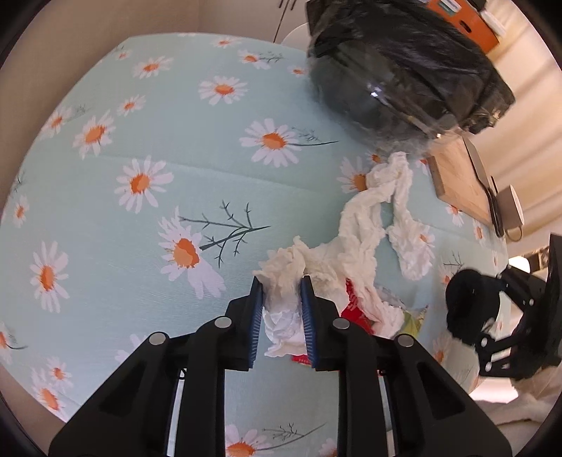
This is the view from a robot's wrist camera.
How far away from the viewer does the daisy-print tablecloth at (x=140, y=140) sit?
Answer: ~6.5 inches
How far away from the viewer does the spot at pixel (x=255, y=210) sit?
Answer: ~6.9 inches
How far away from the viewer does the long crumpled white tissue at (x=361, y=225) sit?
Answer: ~6.5 inches
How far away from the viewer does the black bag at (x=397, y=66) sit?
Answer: ~4.8 inches
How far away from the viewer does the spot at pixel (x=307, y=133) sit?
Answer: ~8.7 inches
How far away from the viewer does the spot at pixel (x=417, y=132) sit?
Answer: ~7.2 inches
